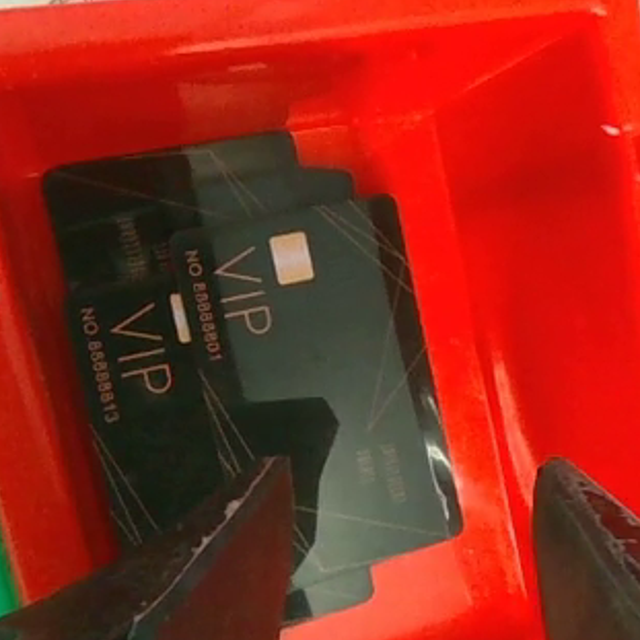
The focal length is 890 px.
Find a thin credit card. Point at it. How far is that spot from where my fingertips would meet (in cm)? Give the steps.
Where the fingertips would meet: at (409, 478), depth ≈ 14.9 cm
Thin credit card: at (311, 332), depth ≈ 20.8 cm
Ahead = object depth - fingertip depth = 20.8 - 14.9 = 5.9 cm
Right of the fingertips ≈ -2.3 cm
Down from the fingertips ≈ -2.7 cm
Distance = √(ahead² + right² + down²) = √(5.9² + (-2.3)² + (-2.7)²) = 6.9 cm
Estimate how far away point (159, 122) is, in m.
0.170
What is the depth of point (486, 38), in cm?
16.0
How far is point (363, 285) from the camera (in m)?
0.213
